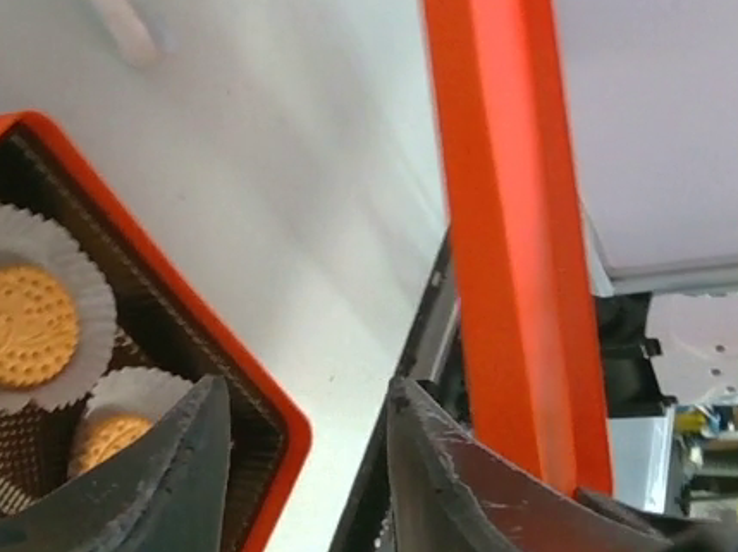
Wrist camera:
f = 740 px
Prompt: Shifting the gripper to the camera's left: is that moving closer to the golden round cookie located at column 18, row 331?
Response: yes

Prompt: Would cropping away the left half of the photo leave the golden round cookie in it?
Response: no

